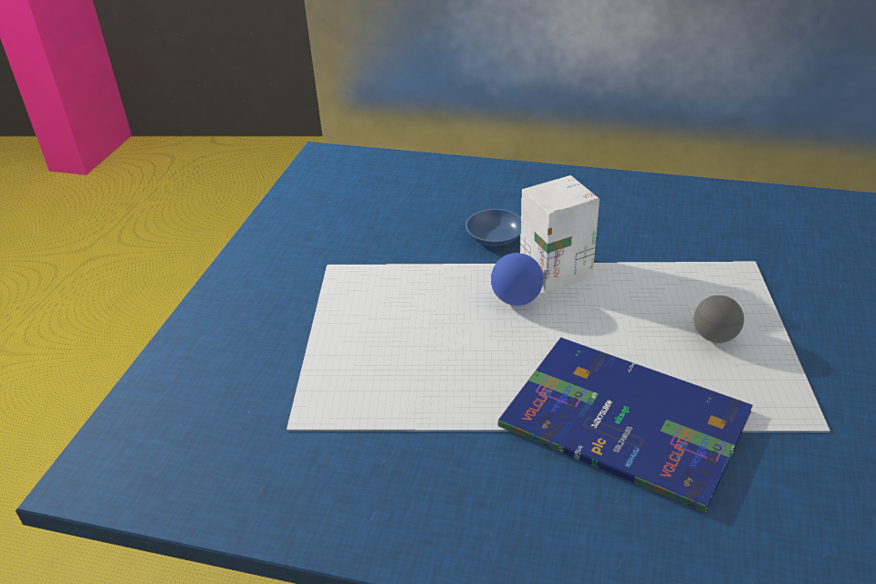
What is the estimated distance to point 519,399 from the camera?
929 mm

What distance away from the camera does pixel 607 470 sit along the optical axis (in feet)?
2.81

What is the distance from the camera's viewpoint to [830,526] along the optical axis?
2.618ft

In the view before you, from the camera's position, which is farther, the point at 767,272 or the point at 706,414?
the point at 767,272

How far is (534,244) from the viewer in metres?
1.08

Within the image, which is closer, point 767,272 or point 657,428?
point 657,428

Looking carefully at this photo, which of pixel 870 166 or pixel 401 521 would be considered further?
pixel 870 166

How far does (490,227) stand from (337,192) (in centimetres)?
26.2

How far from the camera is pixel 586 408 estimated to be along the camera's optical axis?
0.92 metres

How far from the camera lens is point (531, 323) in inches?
41.20

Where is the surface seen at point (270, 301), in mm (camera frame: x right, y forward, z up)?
(-220, 1107, -13)

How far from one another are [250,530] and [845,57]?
41.71 inches

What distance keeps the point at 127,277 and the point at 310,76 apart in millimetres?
1131

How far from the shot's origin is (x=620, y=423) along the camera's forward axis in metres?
0.90

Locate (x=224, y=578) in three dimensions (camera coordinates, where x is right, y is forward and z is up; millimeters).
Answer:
(-474, 1868, -634)

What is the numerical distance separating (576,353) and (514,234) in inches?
10.54

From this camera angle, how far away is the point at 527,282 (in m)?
1.03
